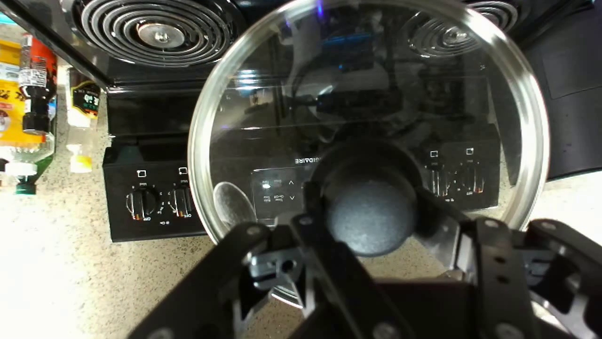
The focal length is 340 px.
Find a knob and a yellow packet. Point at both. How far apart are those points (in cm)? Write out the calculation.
Knob: pixel (141, 199), depth ≈ 62.2 cm
Yellow packet: pixel (13, 138), depth ≈ 55.1 cm
Offset in the image plane ≈ 20.0 cm
Depth offset = 62.2 − 55.1 = 7.1 cm
Total distance = √(offset in the image plane² + depth offset²) = √(20.0² + 7.1²) = 21.2 cm
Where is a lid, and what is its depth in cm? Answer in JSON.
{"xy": [15, 168], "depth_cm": 57.9}
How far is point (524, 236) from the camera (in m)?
0.12
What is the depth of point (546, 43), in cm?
57.0
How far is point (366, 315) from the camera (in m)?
0.07
